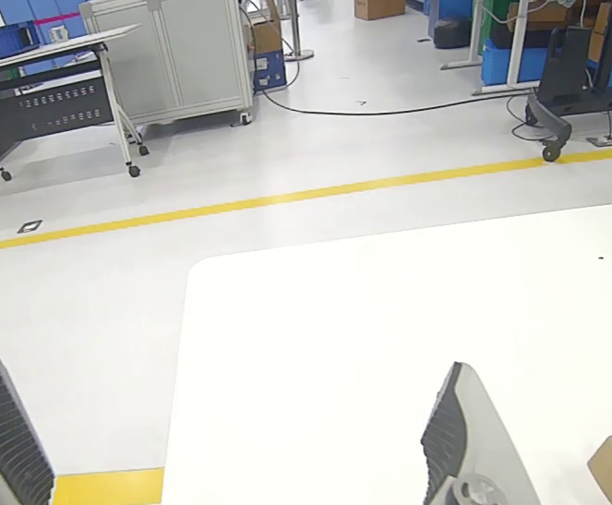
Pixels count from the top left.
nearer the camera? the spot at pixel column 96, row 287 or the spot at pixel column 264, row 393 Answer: spot at pixel column 264, row 393
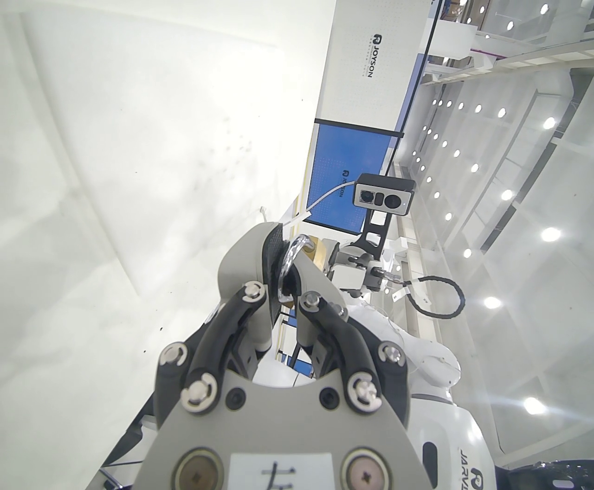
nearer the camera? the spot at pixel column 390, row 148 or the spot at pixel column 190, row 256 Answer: spot at pixel column 190, row 256
